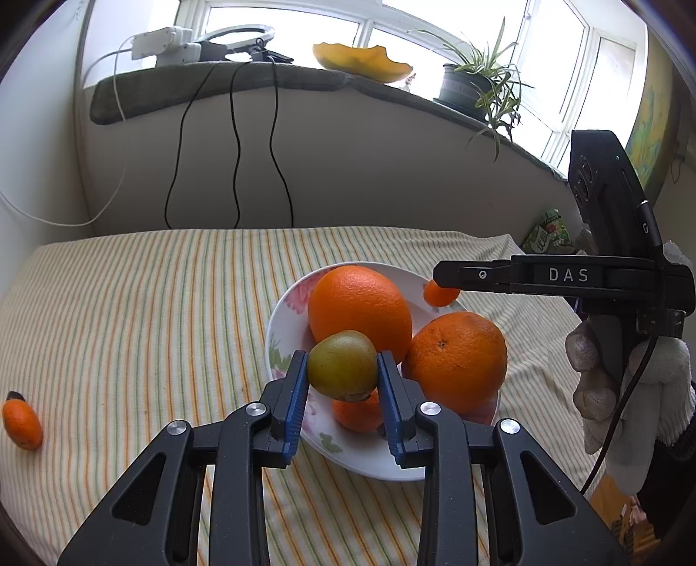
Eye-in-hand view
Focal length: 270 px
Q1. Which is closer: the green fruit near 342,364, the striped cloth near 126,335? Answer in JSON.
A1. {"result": "green fruit"}

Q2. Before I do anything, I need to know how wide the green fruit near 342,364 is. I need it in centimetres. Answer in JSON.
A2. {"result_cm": 3.0}

